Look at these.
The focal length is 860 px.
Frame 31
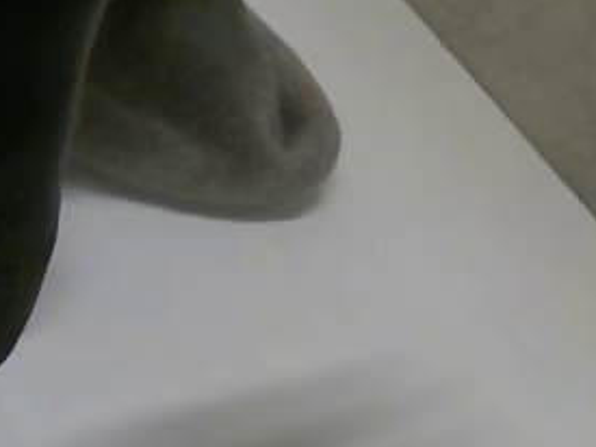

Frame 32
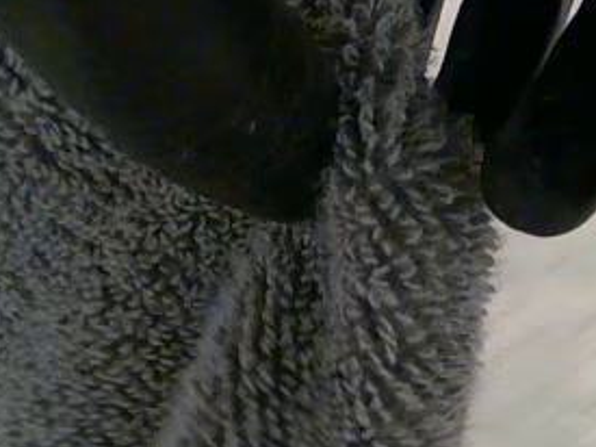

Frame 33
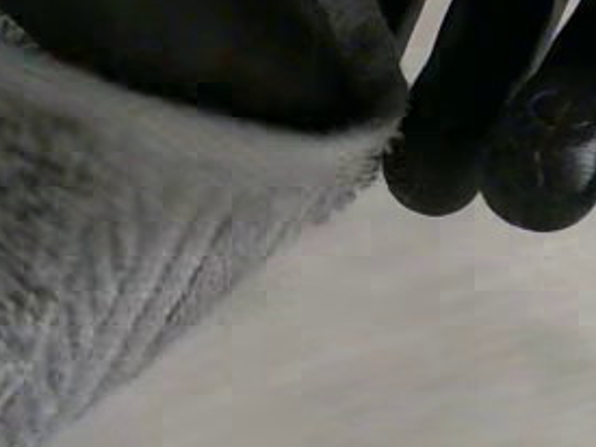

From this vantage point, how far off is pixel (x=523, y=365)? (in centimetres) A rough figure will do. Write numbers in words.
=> Fifty-one centimetres
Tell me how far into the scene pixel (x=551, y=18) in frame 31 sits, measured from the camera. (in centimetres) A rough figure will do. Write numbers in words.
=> Seventy-three centimetres
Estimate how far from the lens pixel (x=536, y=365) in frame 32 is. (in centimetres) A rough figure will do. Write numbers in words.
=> Fifty-seven centimetres
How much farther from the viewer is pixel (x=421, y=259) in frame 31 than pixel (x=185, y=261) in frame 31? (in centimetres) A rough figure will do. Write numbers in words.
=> Nine centimetres
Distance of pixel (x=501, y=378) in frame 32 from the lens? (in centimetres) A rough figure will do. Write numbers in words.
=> Fifty-seven centimetres
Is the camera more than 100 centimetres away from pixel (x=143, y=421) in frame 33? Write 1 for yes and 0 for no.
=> 0
